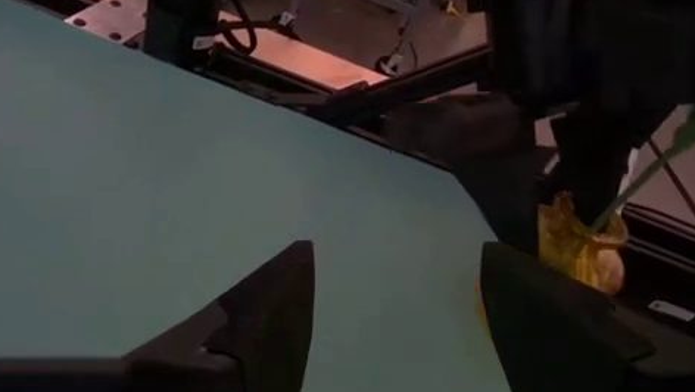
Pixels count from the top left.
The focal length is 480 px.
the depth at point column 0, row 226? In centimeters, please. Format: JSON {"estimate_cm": 26.0}
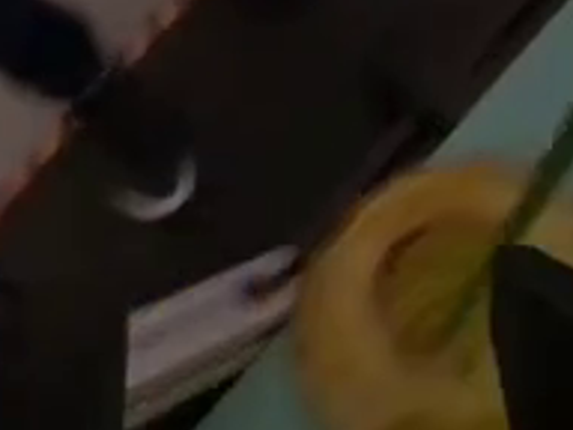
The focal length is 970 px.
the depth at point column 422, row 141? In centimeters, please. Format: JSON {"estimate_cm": 28.5}
